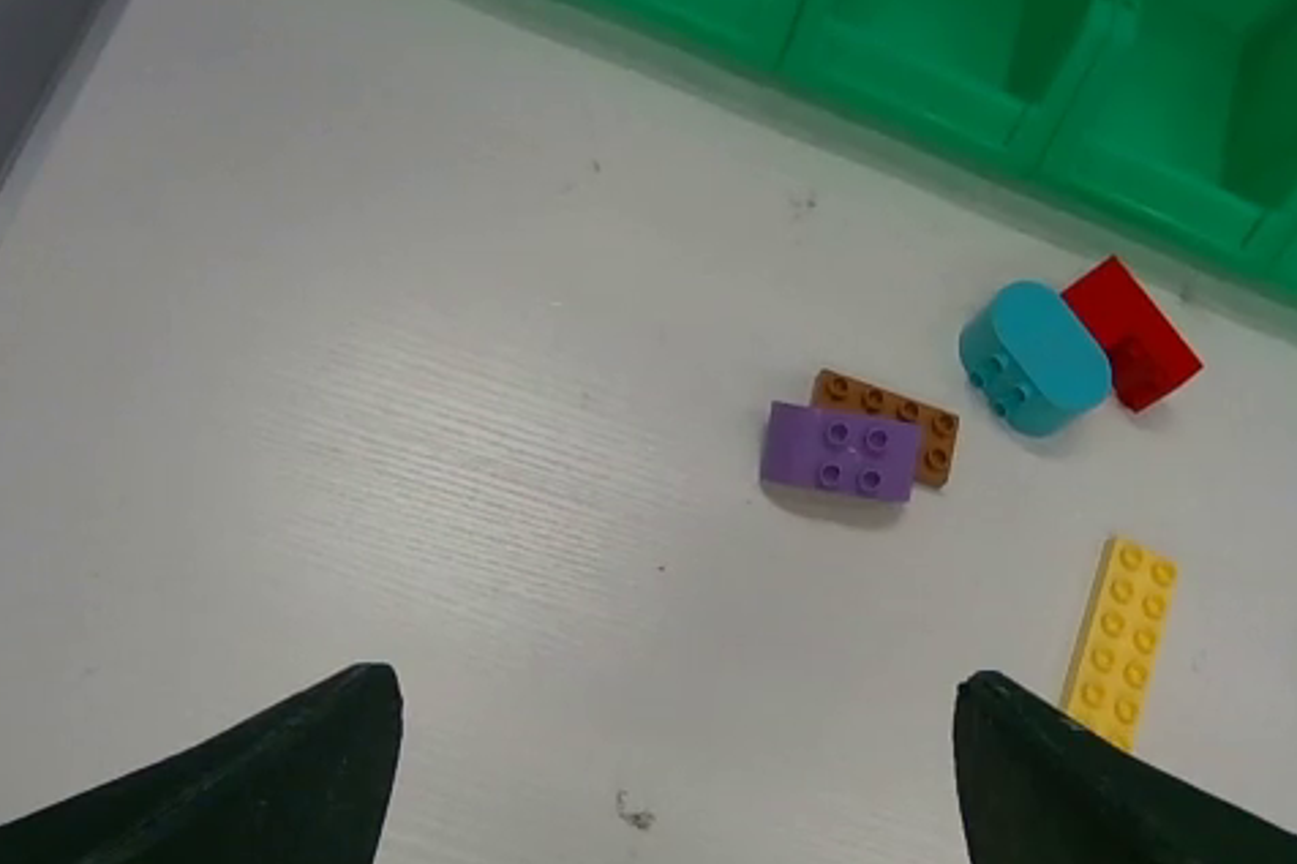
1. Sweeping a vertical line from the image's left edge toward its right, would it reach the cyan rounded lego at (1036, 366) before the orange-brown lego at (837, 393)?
No.
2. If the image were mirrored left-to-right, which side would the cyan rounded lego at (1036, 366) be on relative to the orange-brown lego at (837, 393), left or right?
Left.
